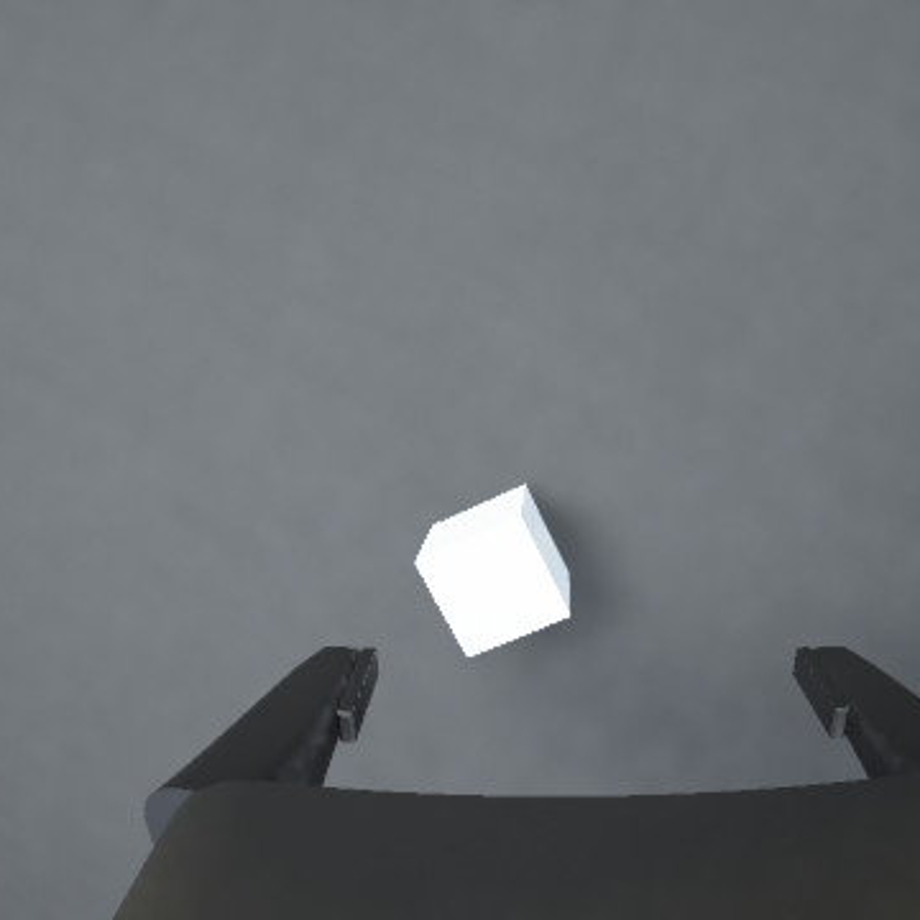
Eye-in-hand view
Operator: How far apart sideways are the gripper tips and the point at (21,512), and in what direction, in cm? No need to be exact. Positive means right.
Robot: -13
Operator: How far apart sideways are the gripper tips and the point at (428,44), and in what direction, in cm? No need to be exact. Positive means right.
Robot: -3
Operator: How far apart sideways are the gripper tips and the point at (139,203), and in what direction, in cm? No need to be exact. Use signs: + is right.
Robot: -9
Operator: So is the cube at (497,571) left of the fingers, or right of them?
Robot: left
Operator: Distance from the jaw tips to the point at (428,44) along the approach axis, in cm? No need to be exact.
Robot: 5
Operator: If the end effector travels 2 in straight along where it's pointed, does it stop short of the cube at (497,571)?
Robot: no
